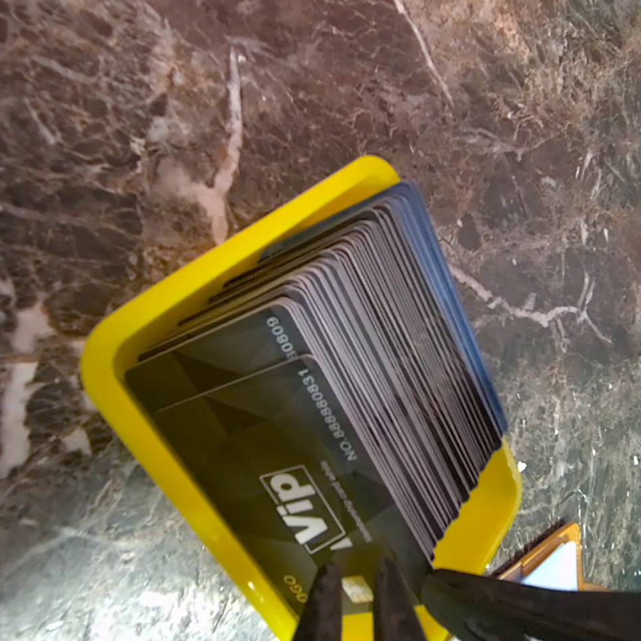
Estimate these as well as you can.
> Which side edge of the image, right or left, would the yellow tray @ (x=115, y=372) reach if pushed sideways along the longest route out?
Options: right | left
right
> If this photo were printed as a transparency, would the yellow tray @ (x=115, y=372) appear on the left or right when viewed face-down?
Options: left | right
right
